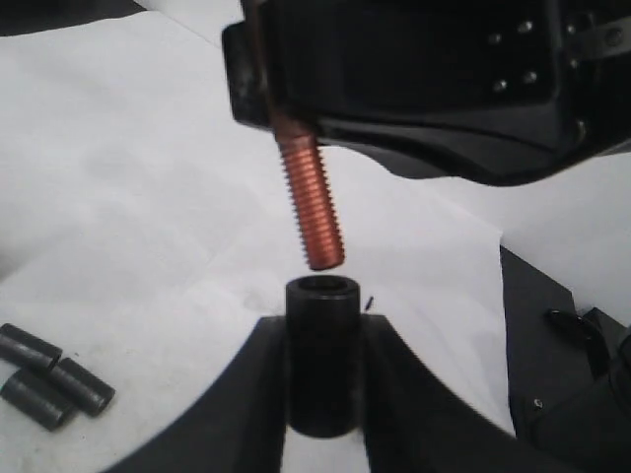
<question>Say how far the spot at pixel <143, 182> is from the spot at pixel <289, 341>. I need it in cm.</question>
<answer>36.4</answer>
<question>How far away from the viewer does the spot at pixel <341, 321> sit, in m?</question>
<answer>0.105</answer>
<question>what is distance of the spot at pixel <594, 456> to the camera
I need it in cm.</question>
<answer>36.3</answer>
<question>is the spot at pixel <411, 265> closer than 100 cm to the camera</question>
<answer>Yes</answer>
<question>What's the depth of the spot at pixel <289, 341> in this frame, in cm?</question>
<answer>10.9</answer>
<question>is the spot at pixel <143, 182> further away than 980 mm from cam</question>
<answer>No</answer>
